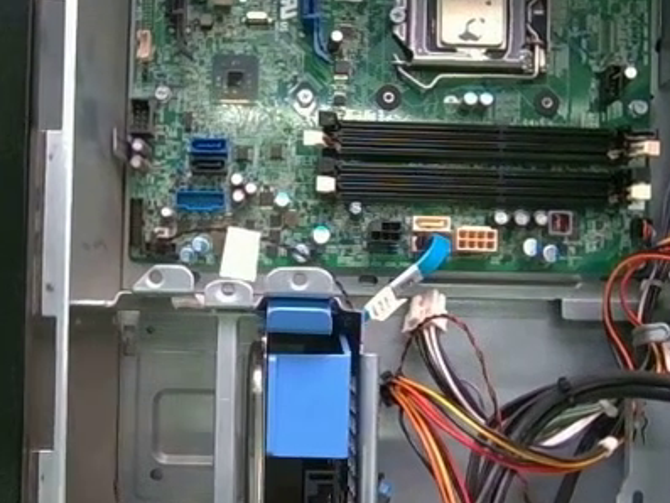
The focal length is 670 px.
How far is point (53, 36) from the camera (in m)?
0.16
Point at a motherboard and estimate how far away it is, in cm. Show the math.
Position in the image: (373, 73)
Edge pixels: (132, 83), (653, 83)
Size in the image = 653 − 132 = 521 px
True size ≈ 25.0 cm
Distance = focal length × true size ÷ size in the image = 670 × 25.0 ÷ 521 = 32.1 cm
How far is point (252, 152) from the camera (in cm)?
31.4
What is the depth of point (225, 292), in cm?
17.1
